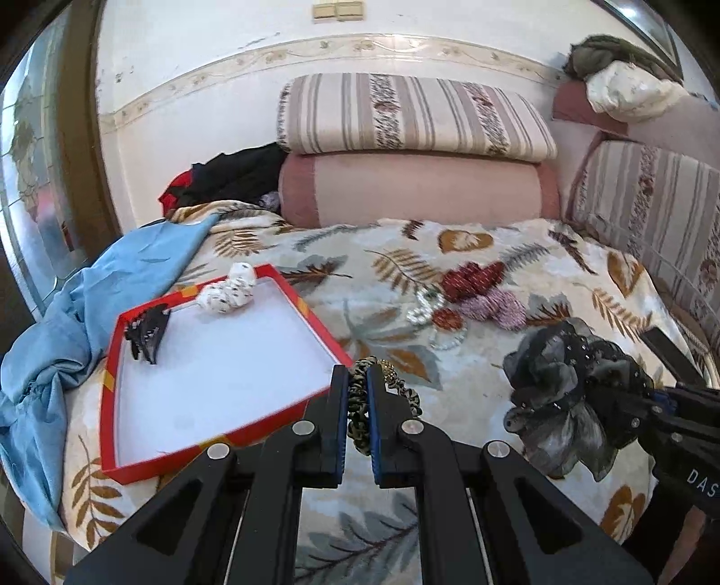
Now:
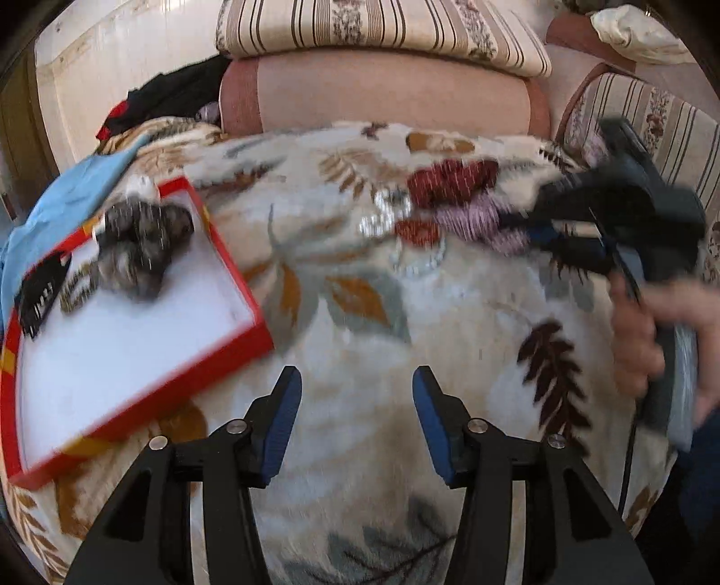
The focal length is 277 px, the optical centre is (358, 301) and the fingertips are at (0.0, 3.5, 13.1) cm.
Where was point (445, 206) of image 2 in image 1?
[466, 299]
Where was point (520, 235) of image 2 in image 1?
[520, 317]
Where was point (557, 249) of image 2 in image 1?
[546, 325]
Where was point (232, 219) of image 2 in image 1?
[317, 306]
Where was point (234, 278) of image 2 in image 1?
[327, 345]
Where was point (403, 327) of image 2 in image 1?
[437, 380]
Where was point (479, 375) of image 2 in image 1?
[483, 408]
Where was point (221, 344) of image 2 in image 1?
[322, 391]
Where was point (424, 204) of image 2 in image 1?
[452, 298]
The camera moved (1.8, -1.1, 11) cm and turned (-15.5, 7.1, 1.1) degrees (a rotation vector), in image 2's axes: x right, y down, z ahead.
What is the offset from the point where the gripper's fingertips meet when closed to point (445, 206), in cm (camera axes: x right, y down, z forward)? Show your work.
Match in image 1: (466, 299)
Lens distortion: too large to triangulate
Depth ≈ 22.5 cm
Right of the camera ≈ 7.6 cm
Down from the camera ≈ -8.4 cm
From the fingertips = (right, down, depth) − fingertips = (7.6, -8.4, 22.5) − (0.0, 3.5, 13.1) = (7.6, -11.9, 9.4) cm
Between the fingers? no
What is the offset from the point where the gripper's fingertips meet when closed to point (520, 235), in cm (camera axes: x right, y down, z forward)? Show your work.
Match in image 1: (520, 317)
Lens distortion: large, but it has little effect on this depth
With the camera's turn undone = (520, 317) rotated by (15.5, -7.1, -1.1) degrees = (479, 240)
Shift in x = 479 − 520 = -41 px
Pixels from centre = 479 − 358 = 121 px
Depth = (focal length × move right − pixels from centre × move ahead) ÷ shift = (277 × 1.8 − 121 × 11) ÷ (-41) = (498.6 − 1331) ÷ (-41) = -832.4 ÷ (-41) = 20.3 cm
Right of the camera ≈ 13.9 cm
Down from the camera ≈ -5.7 cm
From the fingertips = (right, down, depth) − fingertips = (13.9, -5.7, 20.3) − (0.0, 3.5, 13.1) = (13.9, -9.2, 7.2) cm
Between the fingers? no
